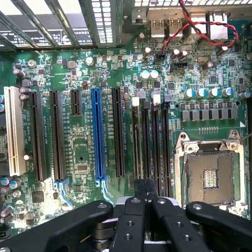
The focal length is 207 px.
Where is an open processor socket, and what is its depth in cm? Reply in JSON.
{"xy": [211, 176], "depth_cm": 22.1}
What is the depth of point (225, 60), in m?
0.220
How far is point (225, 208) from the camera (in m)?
0.223
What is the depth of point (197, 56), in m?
0.218
